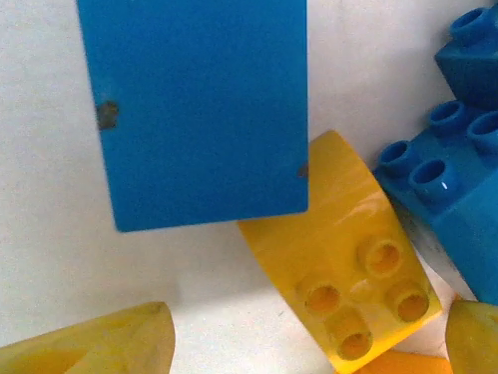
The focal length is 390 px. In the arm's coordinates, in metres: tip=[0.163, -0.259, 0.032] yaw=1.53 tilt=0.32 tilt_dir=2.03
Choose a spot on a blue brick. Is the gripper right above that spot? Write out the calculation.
Blue brick: pixel (485, 176)
Going straight down, the gripper lands at: (309, 321)
Error right in the image: about 0.032 m
Error up in the image: about 0.037 m
Image right, in the arm's axes = (cos(yaw), sin(yaw)) = (cos(1.53), sin(1.53)) = (0.041, 0.999)
Image up, in the arm's axes = (-sin(yaw), cos(yaw)) = (-0.999, 0.041)
Move = error right * image right + error up * image up = 0.032 * (0.041, 0.999) + 0.037 * (-0.999, 0.041) = (-0.036, 0.033) m
Goal = tip + move = (0.163, -0.259) + (-0.036, 0.033) = (0.127, -0.226) m
Distance to move = sqrt((-0.036)^2 + 0.033^2) = 0.049 m
Lined up (within 0.02 m)? 0.049 >= 0.02, so no
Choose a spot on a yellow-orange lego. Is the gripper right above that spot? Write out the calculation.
Yellow-orange lego: pixel (340, 261)
Going straight down, the gripper lands at: (309, 321)
Error right in the image: about 0.005 m
Error up in the image: about 0.017 m
Image right, in the arm's axes = (cos(yaw), sin(yaw)) = (cos(1.53), sin(1.53)) = (0.041, 0.999)
Image up, in the arm's axes = (-sin(yaw), cos(yaw)) = (-0.999, 0.041)
Move = error right * image right + error up * image up = 0.005 * (0.041, 0.999) + 0.017 * (-0.999, 0.041) = (-0.017, 0.006) m
Goal = tip + move = (0.163, -0.259) + (-0.017, 0.006) = (0.146, -0.253) m
Distance to move = sqrt((-0.017)^2 + 0.006^2) = 0.018 m
Lined up (within 0.02 m)? 0.018 < 0.02, so yes
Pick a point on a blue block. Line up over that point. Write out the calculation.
Blue block: pixel (197, 51)
Going straight down, the gripper lands at: (309, 321)
Error right in the image: about -0.021 m
Error up in the image: about 0.061 m
Image right, in the arm's axes = (cos(yaw), sin(yaw)) = (cos(1.53), sin(1.53)) = (0.041, 0.999)
Image up, in the arm's axes = (-sin(yaw), cos(yaw)) = (-0.999, 0.041)
Move = error right * image right + error up * image up = -0.021 * (0.041, 0.999) + 0.061 * (-0.999, 0.041) = (-0.062, -0.018) m
Goal = tip + move = (0.163, -0.259) + (-0.062, -0.018) = (0.101, -0.277) m
Distance to move = sqrt((-0.062)^2 + (-0.018)^2) = 0.065 m
Lined up to begin with (within 0.02 m)? 0.065 >= 0.02, so no
